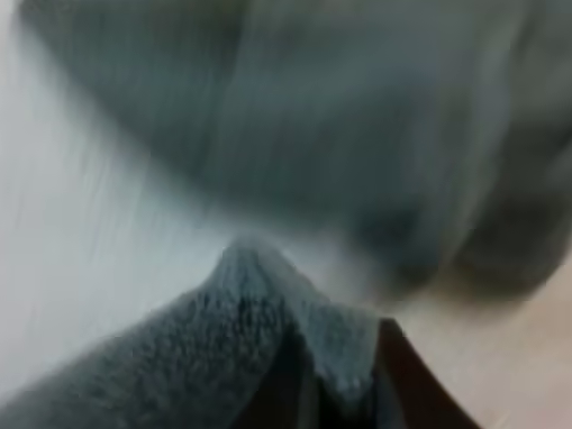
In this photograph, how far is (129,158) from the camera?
0.37 meters

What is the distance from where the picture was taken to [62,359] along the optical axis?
0.33m

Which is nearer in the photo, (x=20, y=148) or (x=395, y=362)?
(x=395, y=362)

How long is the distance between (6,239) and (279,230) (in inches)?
5.68

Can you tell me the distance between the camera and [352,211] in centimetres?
30.9

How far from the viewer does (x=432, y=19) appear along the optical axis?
324 millimetres

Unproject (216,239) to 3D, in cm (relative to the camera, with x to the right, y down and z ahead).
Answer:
(-3.5, 1.3, 34.5)

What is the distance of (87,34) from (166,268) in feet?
0.44

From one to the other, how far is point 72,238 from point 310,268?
0.411 ft

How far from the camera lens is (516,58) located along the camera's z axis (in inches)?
12.37

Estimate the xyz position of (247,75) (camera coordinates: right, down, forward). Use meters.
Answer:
(-0.019, -0.069, 0.340)

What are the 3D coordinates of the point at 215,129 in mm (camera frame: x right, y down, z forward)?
(-35, -42, 338)

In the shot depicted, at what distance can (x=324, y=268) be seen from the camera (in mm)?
331

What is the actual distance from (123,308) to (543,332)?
0.20 meters

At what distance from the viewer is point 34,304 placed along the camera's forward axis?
0.35 metres

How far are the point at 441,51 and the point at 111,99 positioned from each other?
0.564ft

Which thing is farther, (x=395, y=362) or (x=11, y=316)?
(x=11, y=316)

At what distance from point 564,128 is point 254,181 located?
144 mm

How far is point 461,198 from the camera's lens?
301 mm

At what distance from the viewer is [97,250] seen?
1.156 ft
